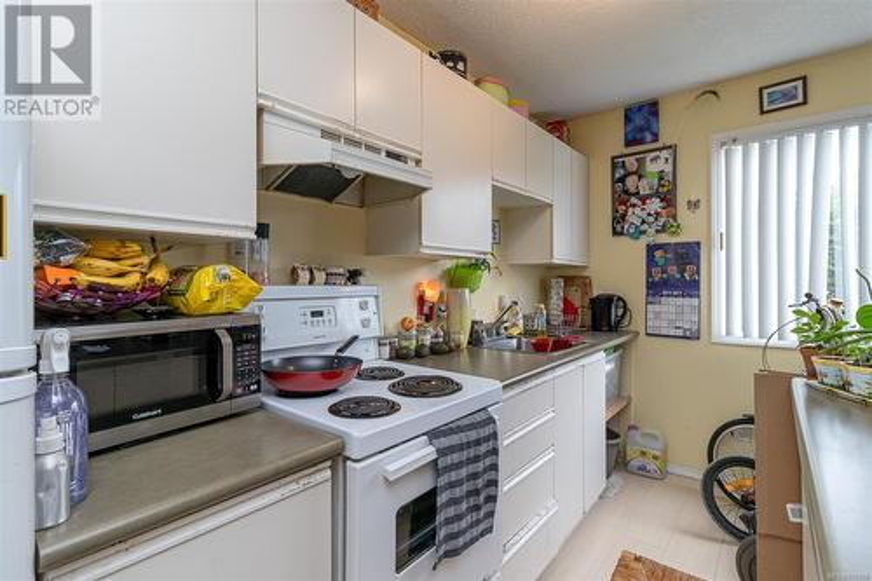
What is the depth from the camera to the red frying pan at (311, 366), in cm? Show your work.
Edges: (268, 384), (362, 359)
Actual size across the view ≈ 28.7 cm
Apparent size = √((362 − 268)² + (384 − 359)²) = 97 px
Focal length ≈ 410 px
Depth = focal length × actual size ÷ apparent size = 410 × 28.7 ÷ 97 = 121.3 cm
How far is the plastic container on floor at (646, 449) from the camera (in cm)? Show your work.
Edges: (645, 430), (645, 476)
Actual size across the view ≈ 31.6 cm
Apparent size = 476 − 430 = 46 px
Depth = focal length × actual size ÷ apparent size = 410 × 31.6 ÷ 46 = 281.7 cm
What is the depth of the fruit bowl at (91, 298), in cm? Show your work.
Edges: (34, 298), (158, 298)
Actual size across the view ≈ 25.7 cm
Apparent size = 158 − 34 = 124 px
Depth = focal length × actual size ÷ apparent size = 410 × 25.7 ÷ 124 = 85.0 cm
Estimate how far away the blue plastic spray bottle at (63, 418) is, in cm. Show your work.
Edges: (69, 333), (69, 500)
Actual size across the view ≈ 26.9 cm
Apparent size = 500 − 333 = 167 px
Depth = focal length × actual size ÷ apparent size = 410 × 26.9 ÷ 167 = 66.0 cm
